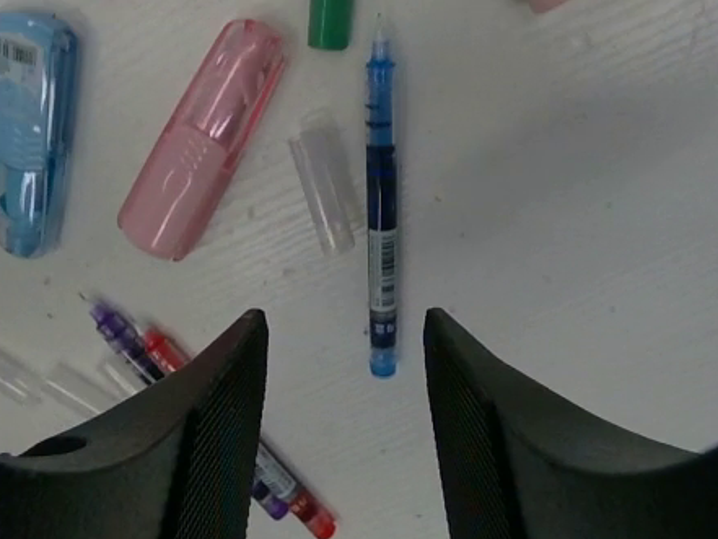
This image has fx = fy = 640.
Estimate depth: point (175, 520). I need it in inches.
The camera is 2.8 in from point (175, 520).
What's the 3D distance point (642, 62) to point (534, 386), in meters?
Straight line: 0.125 m.
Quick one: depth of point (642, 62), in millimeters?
Estimated at 181 mm.
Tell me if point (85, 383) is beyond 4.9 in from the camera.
Yes.
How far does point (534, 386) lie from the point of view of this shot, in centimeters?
The camera is 10.0 cm from point (534, 386).
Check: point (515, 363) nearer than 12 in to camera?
Yes.
